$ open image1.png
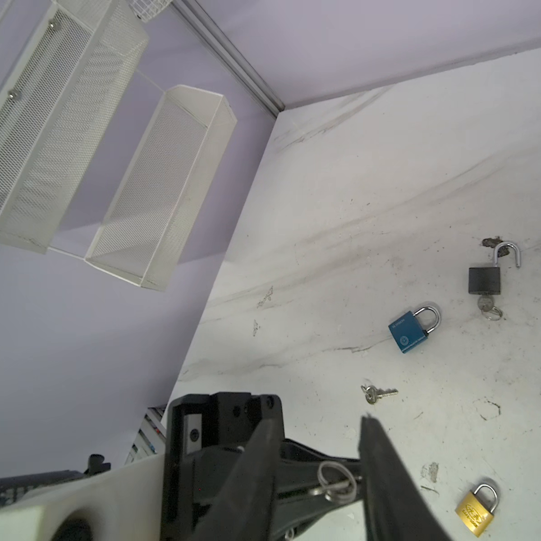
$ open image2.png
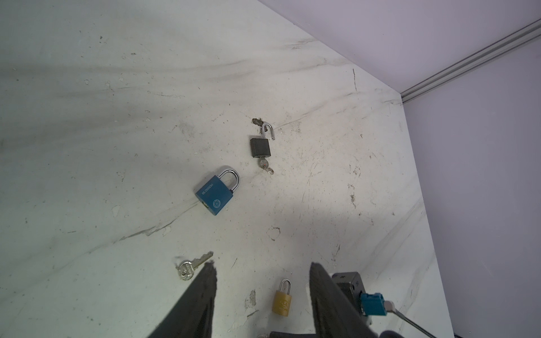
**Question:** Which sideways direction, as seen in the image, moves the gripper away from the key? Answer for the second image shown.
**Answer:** right

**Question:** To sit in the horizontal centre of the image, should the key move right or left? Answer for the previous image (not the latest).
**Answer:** left

